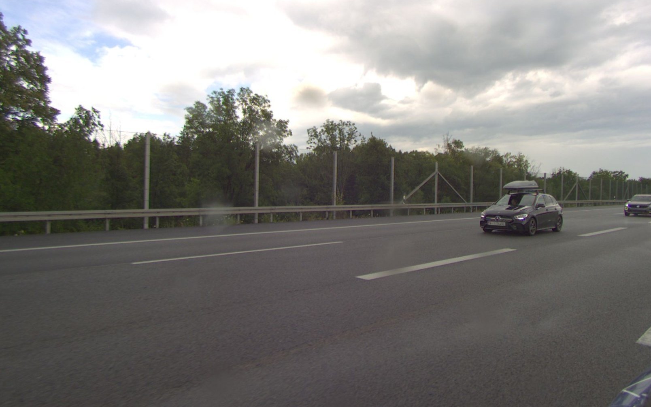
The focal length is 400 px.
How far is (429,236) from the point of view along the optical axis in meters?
13.5

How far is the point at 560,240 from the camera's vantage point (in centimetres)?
1277

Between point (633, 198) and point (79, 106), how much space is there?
4414 cm

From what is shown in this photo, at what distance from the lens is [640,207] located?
2925 centimetres

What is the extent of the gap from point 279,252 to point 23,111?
37.0 metres

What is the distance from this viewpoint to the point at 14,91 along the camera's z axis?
3232cm

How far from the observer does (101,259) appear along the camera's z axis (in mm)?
8413

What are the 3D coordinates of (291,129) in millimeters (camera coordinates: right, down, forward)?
(-4038, -8501, 47528)

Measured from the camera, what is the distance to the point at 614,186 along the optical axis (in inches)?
2784

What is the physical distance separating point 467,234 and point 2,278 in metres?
13.1

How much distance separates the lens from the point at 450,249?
10654 mm

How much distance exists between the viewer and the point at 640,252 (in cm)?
1035

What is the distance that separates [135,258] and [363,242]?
20.3ft

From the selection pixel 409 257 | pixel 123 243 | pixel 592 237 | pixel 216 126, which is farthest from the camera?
pixel 216 126

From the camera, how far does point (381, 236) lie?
13.8 meters

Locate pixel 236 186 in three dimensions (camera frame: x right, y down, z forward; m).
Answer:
(-9.39, -1.75, 41.77)

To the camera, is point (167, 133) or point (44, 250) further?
point (167, 133)

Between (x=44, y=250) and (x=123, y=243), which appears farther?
(x=123, y=243)

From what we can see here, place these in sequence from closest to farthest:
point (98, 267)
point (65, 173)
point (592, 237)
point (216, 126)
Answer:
point (98, 267) → point (592, 237) → point (65, 173) → point (216, 126)

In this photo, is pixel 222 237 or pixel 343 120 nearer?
pixel 222 237

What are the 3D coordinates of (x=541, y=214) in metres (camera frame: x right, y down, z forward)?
(8.01, 0.38, 15.21)

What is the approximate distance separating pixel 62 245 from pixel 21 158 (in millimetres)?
23322

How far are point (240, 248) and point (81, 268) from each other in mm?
3779
